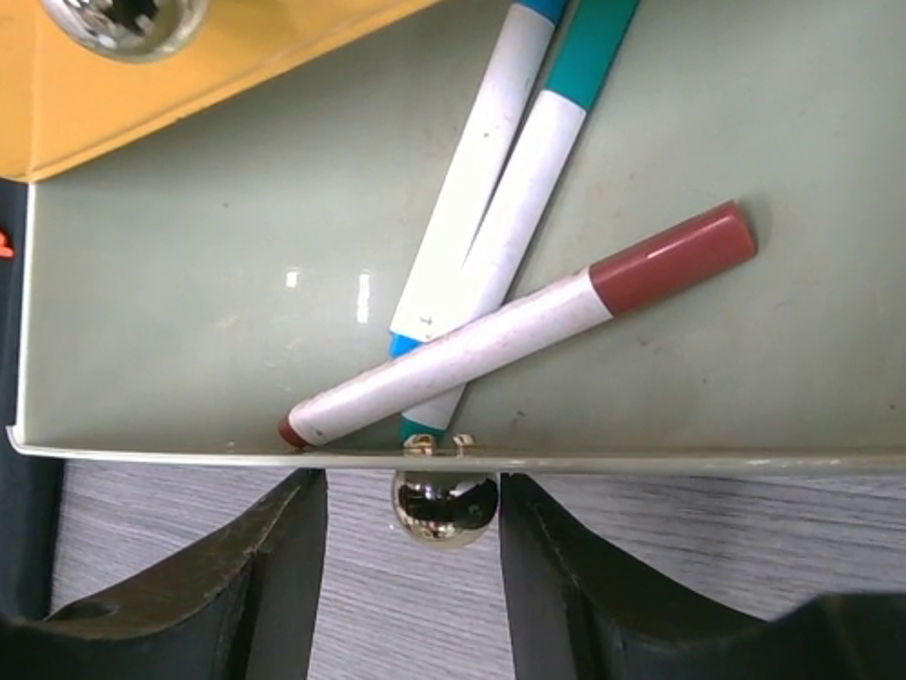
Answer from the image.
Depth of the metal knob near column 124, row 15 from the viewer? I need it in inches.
Maybe 3.4 in.

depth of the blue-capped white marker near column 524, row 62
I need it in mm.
Estimated at 173 mm.

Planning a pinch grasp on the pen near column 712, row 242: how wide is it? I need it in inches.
That'd be about 0.5 in.

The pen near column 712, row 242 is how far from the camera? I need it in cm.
It's 13.6 cm away.

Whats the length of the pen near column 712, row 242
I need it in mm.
It measures roughly 117 mm.

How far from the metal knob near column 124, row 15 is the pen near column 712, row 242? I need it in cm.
Just about 10.6 cm.

